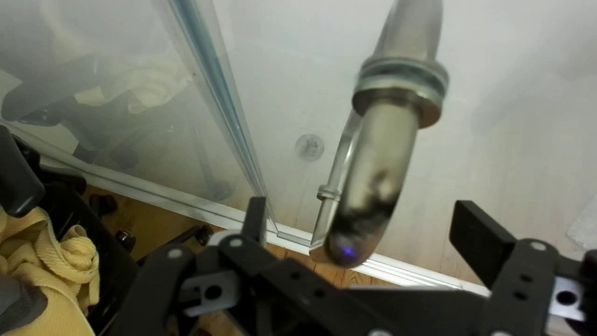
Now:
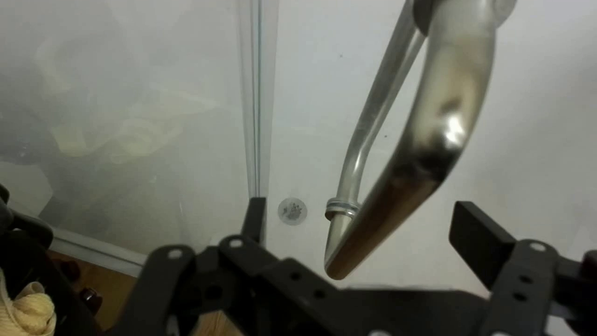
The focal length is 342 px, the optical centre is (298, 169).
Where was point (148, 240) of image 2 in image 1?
[175, 175]
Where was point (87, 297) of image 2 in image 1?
[123, 238]
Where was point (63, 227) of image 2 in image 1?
[96, 163]
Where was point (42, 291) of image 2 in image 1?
[83, 233]
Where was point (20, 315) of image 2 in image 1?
[68, 255]
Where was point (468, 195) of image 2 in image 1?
[489, 131]
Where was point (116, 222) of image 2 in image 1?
[142, 161]
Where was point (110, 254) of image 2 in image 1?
[142, 189]
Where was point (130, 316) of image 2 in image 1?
on the gripper
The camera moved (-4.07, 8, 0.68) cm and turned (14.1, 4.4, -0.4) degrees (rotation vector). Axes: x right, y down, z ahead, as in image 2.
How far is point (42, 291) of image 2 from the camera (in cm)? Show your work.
In image 1: (83, 233)
Lens distortion: small
Without the rotation = (83, 233) rotated by (-14.1, -4.4, 0.4) degrees = (23, 331)
Shift in y = 331 − 291 = 40 px
Pixels from centre = 331 − 169 = 162 px
Depth = (focal length × move down − pixels from centre × move ahead) / shift = (342 × 8 − 162 × 0.68) / 40 = (2736 − 110.16) / 40 = 2625.84 / 40 = 65.6 cm
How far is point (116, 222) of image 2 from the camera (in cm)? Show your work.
In image 1: (142, 161)
Lens distortion: small
Without the rotation = (142, 161) rotated by (-14.1, -4.4, 0.4) degrees = (104, 247)
Shift in y = 247 − 222 = 25 px
Pixels from centre = 247 − 169 = 78 px
Depth = (focal length × move down − pixels from centre × move ahead) / shift = (342 × 8 − 78 × 0.68) / 25 = (2736 − 53.04) / 25 = 2682.96 / 25 = 107.3 cm
